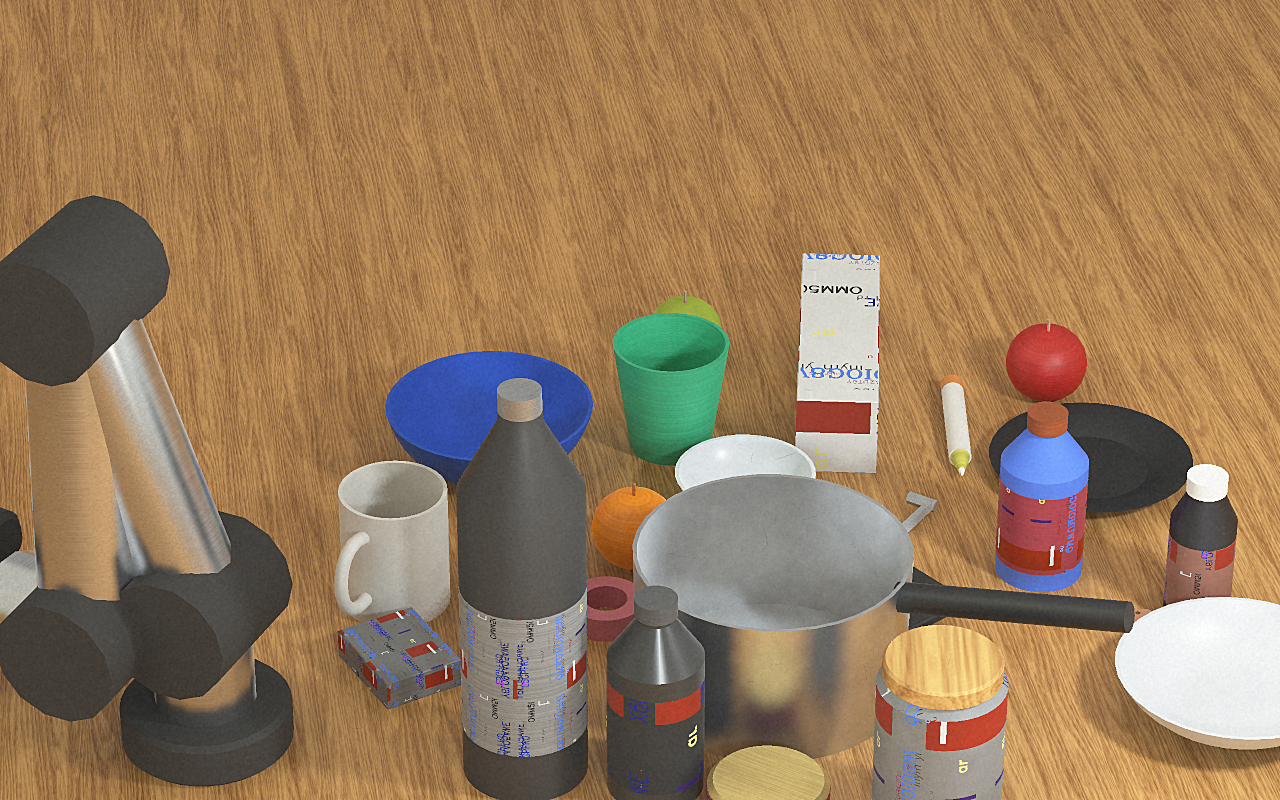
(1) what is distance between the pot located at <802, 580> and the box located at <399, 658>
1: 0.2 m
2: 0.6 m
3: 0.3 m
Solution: 3: 0.3 m
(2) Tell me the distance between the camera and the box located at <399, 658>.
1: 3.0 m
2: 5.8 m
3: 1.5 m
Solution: 1: 3.0 m
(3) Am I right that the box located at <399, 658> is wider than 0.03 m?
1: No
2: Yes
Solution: 2: Yes
